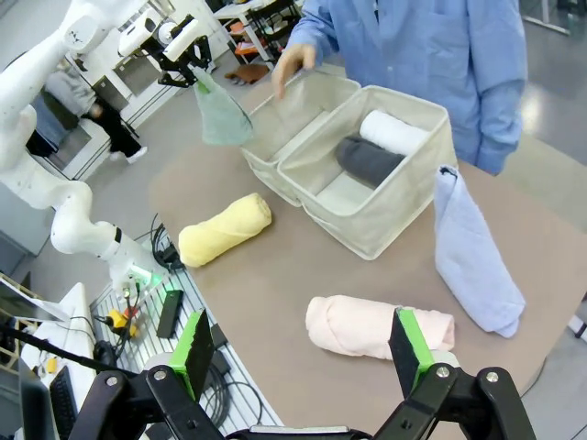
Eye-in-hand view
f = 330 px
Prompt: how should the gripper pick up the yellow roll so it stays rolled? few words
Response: Grip gently across its middle

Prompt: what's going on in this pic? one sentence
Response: A white robot arm holds a pale green cloth near a two-compartment fabric bin on a brown table with rolled cloths around it, while a person in a blue coat stands behind.

Prompt: If you measured straight from the blue cone towel at <472, 252> to the white roll at <393, 131> with a ruler, what would you get, in cm? Digits only.
Response: 30.0

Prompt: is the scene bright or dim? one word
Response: Bright

Prompt: I wonder if the pink roll at <376, 324> is further away from the camera than the white roll at <393, 131>. Return a boolean.
Response: False

Prompt: Taking 35cm as the threshold, is the dark grey roll at <366, 159> beyond it from the camera? Return a boolean.
Response: True

